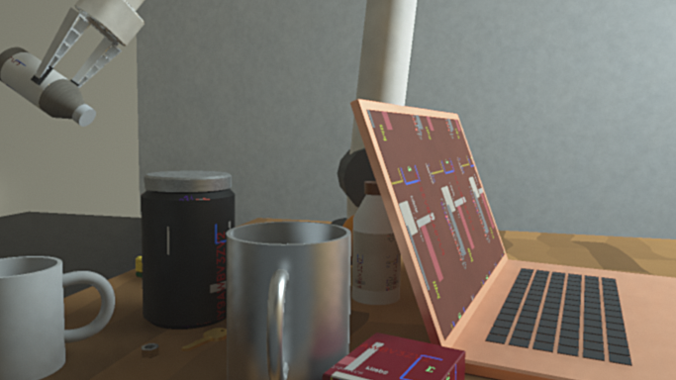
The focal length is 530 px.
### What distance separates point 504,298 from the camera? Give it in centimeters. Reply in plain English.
Estimated at 55.8 cm.

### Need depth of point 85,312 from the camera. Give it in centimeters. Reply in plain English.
Roughly 54.8 cm from the viewpoint.

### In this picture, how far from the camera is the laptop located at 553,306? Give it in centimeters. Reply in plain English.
The camera is 53.0 cm from the laptop located at 553,306.

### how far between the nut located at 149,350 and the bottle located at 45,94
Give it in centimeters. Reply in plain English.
I'd say 50.4 cm.

